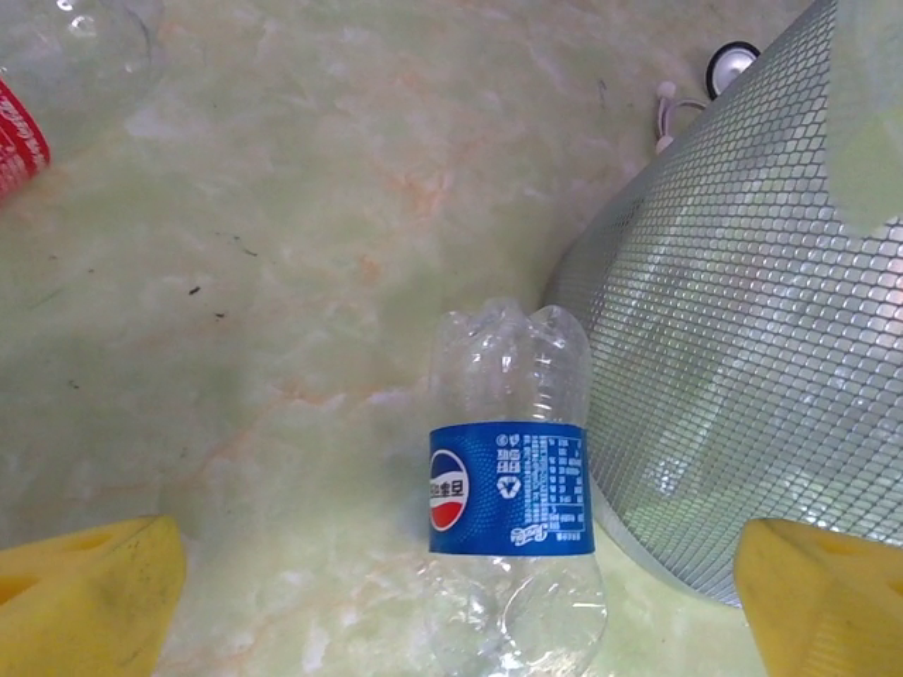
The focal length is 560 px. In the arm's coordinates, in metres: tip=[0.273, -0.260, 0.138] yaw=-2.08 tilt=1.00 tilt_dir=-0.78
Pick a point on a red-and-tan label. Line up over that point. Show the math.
Red-and-tan label: pixel (23, 144)
Going straight down, the gripper lands at: (327, 551)
Offset right in the image ≈ -0.115 m
Offset up in the image ≈ 0.110 m
Image right, in the arm's axes = (cos(yaw), sin(yaw)) = (cos(-2.08), sin(-2.08)) = (-0.487, -0.873)
Image up, in the arm's axes = (-sin(yaw), cos(yaw)) = (0.873, -0.487)
Move = offset right × image right + offset up × image up = -0.115 × (-0.487, -0.873) + 0.110 × (0.873, -0.487) = (0.152, 0.047) m
New position = tip + move = (0.273, -0.260) + (0.152, 0.047) = (0.425, -0.213) m
Length of the move = √(0.152² + 0.047²) = 0.159 m
Lined up before moving (within 0.02 m)? 0.159 ≥ 0.02, so no
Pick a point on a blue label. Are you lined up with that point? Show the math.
Blue label: pixel (510, 483)
Going straight down, the gripper lands at: (327, 551)
Offset right in the image ≈ 0.044 m
Offset up in the image ≈ 0.019 m
Image right, in the arm's axes = (cos(yaw), sin(yaw)) = (cos(-2.08), sin(-2.08)) = (-0.487, -0.873)
Image up, in the arm's axes = (-sin(yaw), cos(yaw)) = (0.873, -0.487)
Move = offset right × image right + offset up × image up = 0.044 × (-0.487, -0.873) + 0.019 × (0.873, -0.487) = (-0.005, -0.048) m
New position = tip + move = (0.273, -0.260) + (-0.005, -0.048) = (0.268, -0.308) m
Length of the move = √((-0.005)² + (-0.048)²) = 0.048 m
Lined up (within 0.02 m)? 0.048 ≥ 0.02, so no
